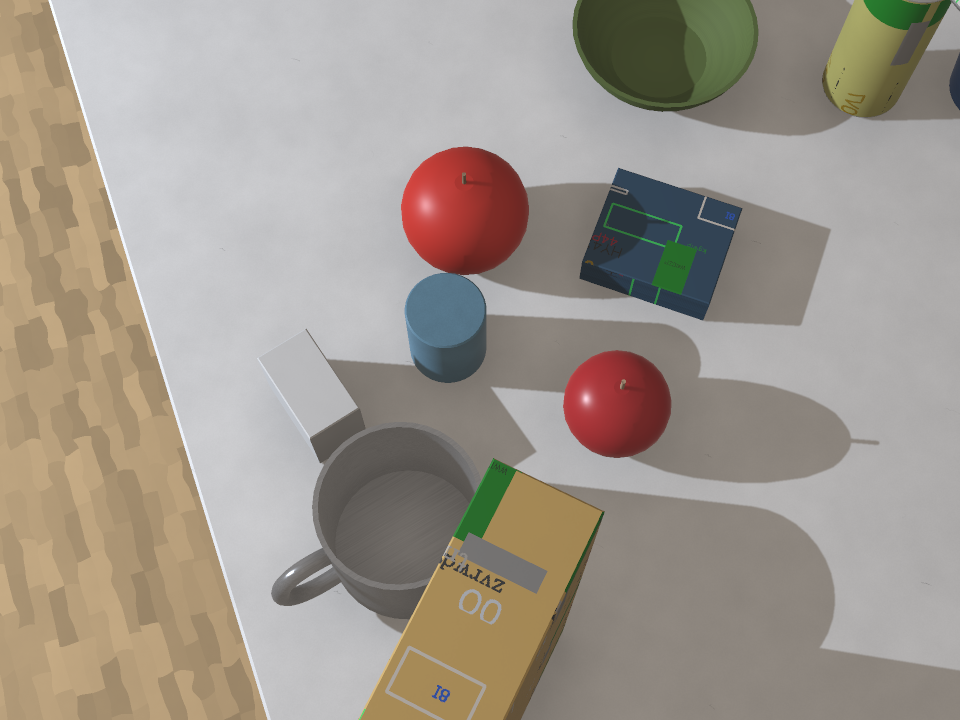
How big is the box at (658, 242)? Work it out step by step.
Physical span ≈ 8.2 cm
Edge pixels: (597, 222), (722, 264)
Span in the image = √((722 - 597)² + (264 - 222)²) = 132 px
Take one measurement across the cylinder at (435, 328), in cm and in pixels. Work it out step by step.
Physical span ≈ 4.5 cm
Edge pixels: (407, 328), (485, 328)
Span in the image = 485 - 407 = 78 px
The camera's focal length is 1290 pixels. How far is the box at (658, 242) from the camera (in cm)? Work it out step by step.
Distance from the camera = focal length × physical span / span in the image = 1290 × 8.2 / 132 = 80.1 cm
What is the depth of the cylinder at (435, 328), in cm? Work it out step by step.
Distance from the camera = focal length × physical span / span in the image = 1290 × 4.5 / 78 = 74.4 cm
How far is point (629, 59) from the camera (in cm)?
88.2
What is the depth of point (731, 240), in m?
0.81
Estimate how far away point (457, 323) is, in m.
0.75
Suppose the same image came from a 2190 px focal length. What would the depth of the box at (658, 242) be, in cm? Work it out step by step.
Distance from the camera = focal length × physical span / span in the image = 2190 × 8.2 / 132 = 136.0 cm
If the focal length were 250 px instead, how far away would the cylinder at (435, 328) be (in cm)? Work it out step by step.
Distance from the camera = focal length × physical span / span in the image = 250 × 4.5 / 78 = 14.4 cm
